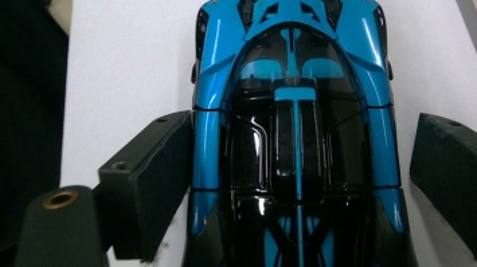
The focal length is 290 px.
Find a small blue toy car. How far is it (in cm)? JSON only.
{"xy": [296, 203], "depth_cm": 7.0}
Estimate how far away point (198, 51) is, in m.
0.087
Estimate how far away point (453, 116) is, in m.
0.115
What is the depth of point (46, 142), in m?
0.193
